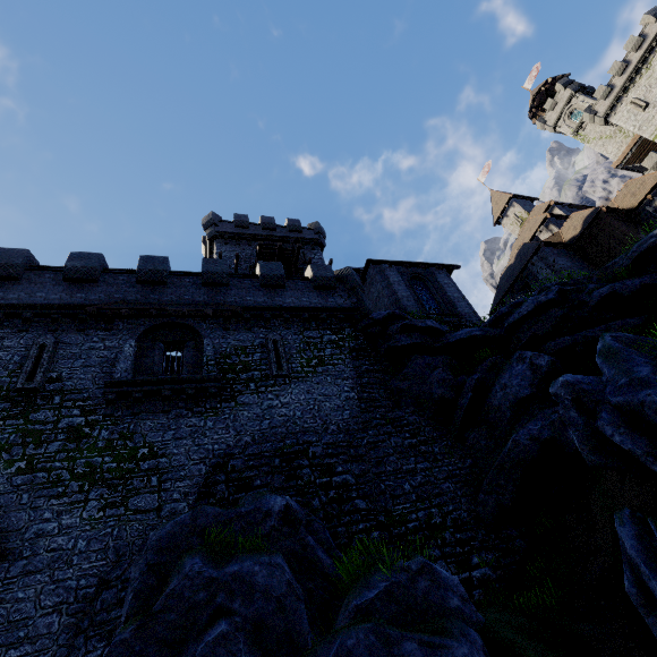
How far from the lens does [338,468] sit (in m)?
13.3

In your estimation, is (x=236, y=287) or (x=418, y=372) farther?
(x=236, y=287)

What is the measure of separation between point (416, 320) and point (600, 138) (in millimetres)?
51454

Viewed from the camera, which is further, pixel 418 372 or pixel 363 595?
pixel 418 372

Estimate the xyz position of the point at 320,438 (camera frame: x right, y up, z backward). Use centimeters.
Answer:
(-32, -436, -1436)

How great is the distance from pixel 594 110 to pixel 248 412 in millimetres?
59184

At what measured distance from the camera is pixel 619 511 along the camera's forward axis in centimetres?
817

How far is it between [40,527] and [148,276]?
11.1m

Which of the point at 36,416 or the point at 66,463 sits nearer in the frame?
the point at 66,463

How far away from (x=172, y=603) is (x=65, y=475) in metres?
6.93

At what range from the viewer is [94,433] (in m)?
13.0

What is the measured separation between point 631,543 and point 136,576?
11.1 meters

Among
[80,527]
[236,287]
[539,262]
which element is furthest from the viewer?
[539,262]

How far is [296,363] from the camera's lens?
56.4ft

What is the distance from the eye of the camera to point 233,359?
16.5 metres

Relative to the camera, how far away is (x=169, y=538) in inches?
364

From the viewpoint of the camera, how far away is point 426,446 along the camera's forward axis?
48.4ft

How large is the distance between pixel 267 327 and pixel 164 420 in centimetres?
643

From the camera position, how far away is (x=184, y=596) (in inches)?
294

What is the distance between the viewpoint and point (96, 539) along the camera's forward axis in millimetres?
10842

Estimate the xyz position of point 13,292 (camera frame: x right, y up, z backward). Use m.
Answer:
(-13.65, 1.55, -16.01)

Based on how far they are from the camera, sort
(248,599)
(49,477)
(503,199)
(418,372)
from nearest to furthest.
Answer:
(248,599)
(49,477)
(418,372)
(503,199)

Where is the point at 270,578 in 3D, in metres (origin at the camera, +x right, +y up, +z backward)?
(-1.22, -5.25, -7.70)
